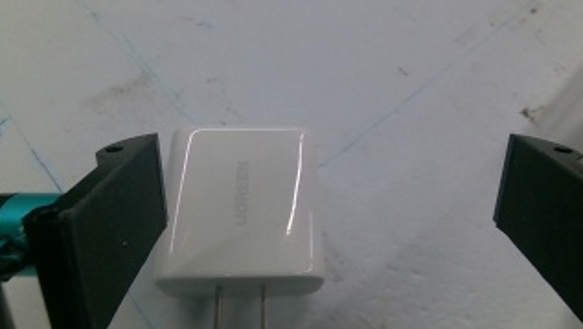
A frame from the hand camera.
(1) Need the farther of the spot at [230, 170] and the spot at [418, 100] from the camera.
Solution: The spot at [418, 100]
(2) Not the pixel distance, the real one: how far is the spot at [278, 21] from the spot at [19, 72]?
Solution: 11.5 cm
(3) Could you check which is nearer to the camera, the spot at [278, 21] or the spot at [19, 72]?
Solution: The spot at [19, 72]
